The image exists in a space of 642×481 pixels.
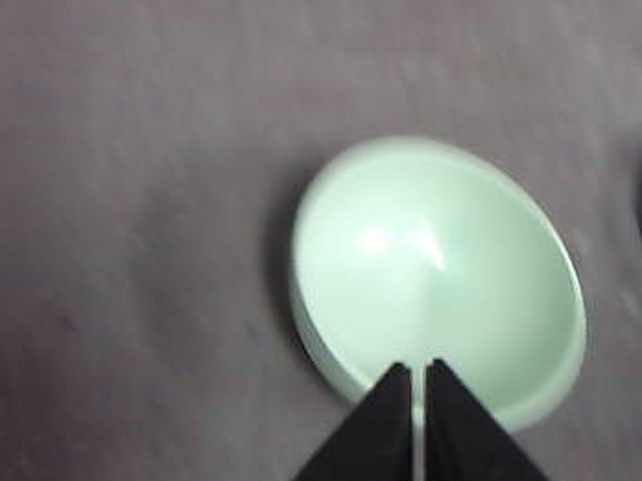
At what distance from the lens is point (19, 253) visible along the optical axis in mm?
359

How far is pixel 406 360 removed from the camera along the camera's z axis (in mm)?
382

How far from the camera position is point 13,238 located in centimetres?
36.2

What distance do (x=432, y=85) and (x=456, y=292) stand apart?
14.7 cm

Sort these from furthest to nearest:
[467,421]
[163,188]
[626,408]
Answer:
[626,408]
[163,188]
[467,421]

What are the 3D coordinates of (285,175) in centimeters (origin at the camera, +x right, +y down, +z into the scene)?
(-1.8, -3.3, 42.4)

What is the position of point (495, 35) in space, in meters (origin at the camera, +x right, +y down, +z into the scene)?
(0.114, -0.135, 0.536)

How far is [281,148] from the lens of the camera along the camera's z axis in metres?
0.431

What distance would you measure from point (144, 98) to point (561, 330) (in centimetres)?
22.8

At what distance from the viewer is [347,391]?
0.332 meters

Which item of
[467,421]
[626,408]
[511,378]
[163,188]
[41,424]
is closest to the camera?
[467,421]

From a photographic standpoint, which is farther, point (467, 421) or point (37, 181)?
point (37, 181)

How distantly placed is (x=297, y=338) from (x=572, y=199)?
0.660ft

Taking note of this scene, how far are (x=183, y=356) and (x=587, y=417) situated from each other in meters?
0.199

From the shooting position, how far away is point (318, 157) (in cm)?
43.6

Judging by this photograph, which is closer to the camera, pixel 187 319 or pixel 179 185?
pixel 187 319

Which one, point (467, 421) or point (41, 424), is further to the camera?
point (41, 424)

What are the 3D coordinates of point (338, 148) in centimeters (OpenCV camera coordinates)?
(0.9, -4.9, 44.4)

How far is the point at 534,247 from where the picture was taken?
0.395m

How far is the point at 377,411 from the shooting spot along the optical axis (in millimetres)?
105

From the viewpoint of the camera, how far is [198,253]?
0.386 metres

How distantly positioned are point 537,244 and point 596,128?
16.9 centimetres

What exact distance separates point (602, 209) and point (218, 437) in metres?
0.270
